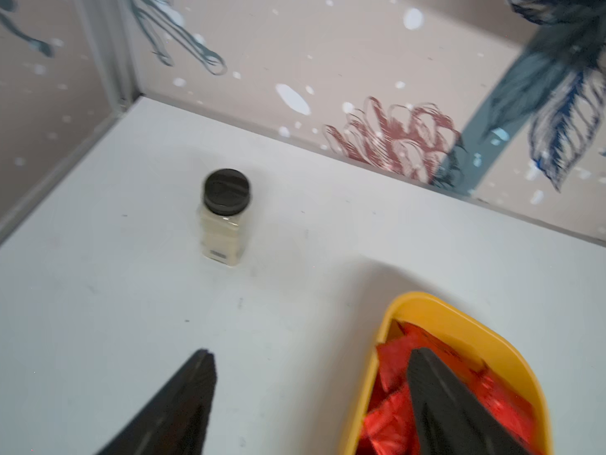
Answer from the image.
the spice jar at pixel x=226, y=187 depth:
25.1 centimetres
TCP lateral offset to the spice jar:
Left 7.9 centimetres
